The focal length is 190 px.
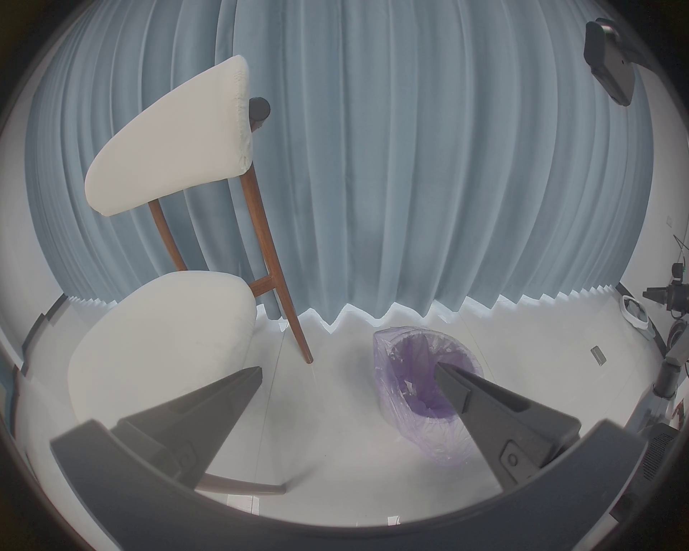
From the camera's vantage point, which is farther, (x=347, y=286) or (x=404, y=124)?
(x=347, y=286)

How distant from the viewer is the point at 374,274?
625mm

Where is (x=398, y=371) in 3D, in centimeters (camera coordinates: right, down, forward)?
(12.9, 23.2, 41.3)

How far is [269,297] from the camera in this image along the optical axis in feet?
2.172

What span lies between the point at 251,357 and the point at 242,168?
0.672 meters

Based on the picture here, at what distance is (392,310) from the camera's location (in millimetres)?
798

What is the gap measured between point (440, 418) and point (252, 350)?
2.176 ft

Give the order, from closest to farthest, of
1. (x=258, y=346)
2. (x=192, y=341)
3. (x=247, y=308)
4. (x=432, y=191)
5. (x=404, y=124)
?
(x=192, y=341) < (x=247, y=308) < (x=404, y=124) < (x=432, y=191) < (x=258, y=346)

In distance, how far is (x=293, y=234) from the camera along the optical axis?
586 millimetres

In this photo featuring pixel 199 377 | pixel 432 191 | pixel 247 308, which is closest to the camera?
pixel 199 377

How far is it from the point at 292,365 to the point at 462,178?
79.3 centimetres

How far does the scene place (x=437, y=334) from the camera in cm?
42.3

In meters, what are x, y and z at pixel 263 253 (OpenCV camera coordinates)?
(-0.156, -0.044, 0.334)

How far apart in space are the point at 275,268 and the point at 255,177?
0.172 meters

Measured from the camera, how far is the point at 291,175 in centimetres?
49.8

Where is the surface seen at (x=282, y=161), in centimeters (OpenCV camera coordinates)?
(-17.9, -32.7, 46.3)

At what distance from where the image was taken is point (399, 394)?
32.3 cm

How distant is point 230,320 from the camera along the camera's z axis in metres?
0.235

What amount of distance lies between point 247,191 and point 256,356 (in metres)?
0.597

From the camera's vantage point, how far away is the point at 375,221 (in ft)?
1.728

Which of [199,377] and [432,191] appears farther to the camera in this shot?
[432,191]

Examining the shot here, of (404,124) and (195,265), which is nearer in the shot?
(404,124)

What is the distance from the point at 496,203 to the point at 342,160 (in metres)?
0.488
